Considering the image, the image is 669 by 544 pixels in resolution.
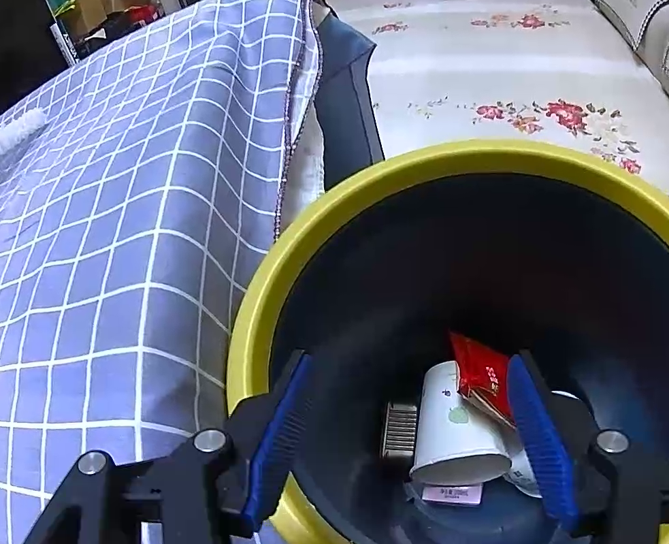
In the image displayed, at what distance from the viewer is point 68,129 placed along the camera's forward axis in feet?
0.965

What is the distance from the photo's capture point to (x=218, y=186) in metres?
0.211

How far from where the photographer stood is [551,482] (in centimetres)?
6.9

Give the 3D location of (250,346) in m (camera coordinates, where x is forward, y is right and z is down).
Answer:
(0.178, -0.037, 0.032)

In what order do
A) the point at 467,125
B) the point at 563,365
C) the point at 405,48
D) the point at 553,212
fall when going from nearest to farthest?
the point at 553,212, the point at 563,365, the point at 467,125, the point at 405,48

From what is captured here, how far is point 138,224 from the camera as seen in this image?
0.177 metres

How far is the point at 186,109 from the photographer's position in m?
0.230

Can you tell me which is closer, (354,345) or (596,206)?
(596,206)

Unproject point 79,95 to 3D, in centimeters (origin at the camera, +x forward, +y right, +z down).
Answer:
(33.0, -26.0, -16.5)

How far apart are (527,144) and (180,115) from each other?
0.666 ft

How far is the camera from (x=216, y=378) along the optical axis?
0.542 feet

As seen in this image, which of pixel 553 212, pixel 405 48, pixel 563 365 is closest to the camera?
pixel 553 212

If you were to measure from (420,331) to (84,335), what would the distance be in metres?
0.227

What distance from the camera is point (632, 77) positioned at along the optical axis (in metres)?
0.962

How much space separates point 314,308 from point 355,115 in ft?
1.052

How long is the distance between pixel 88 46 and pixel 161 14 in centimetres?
54.8

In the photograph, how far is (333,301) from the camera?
0.773ft

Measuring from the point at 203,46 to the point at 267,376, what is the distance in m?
0.265

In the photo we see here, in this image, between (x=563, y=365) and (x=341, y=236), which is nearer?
(x=341, y=236)

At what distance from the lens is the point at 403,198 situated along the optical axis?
9.01 inches

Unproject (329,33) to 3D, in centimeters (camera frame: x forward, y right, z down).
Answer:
(37.5, -1.4, -23.9)

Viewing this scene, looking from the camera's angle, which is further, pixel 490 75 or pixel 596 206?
pixel 490 75
